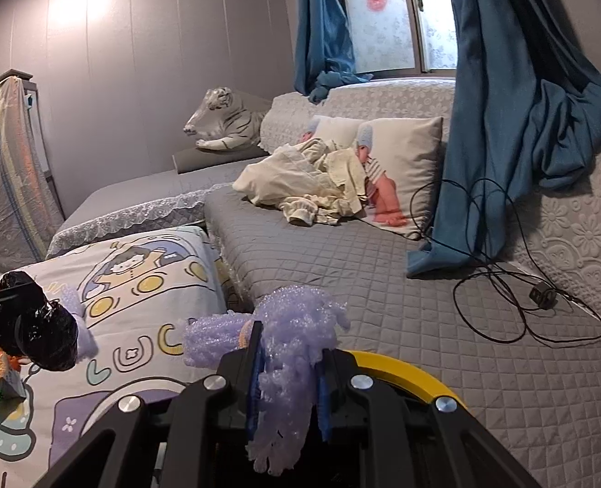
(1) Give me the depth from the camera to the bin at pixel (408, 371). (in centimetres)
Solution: roughly 26.6 cm
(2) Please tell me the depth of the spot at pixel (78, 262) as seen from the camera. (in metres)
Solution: roughly 0.478 m
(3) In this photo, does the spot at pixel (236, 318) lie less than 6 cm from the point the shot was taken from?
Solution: no
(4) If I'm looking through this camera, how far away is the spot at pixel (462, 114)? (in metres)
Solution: roughly 0.643 m
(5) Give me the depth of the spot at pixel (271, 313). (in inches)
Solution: roughly 4.2 in
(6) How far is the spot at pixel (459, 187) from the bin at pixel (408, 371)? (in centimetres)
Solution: roughly 59.9 cm
